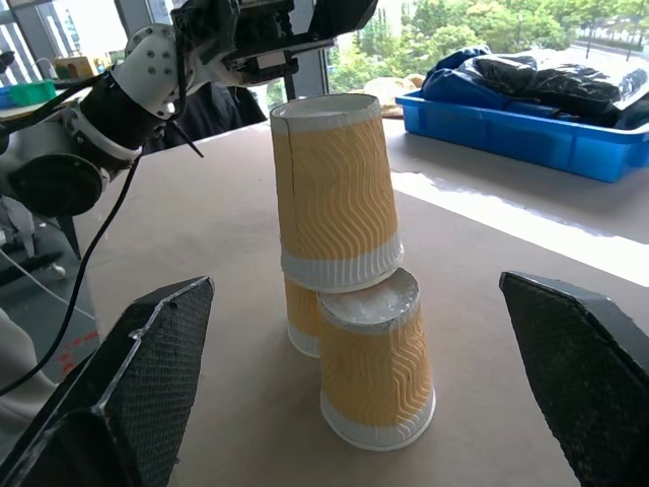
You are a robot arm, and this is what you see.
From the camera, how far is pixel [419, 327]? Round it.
About 21cm.
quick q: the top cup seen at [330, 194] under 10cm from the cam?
No.
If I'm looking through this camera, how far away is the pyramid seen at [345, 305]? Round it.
About 20cm.
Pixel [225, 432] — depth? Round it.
About 23cm.
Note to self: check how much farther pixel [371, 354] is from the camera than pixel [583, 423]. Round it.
About 13cm.
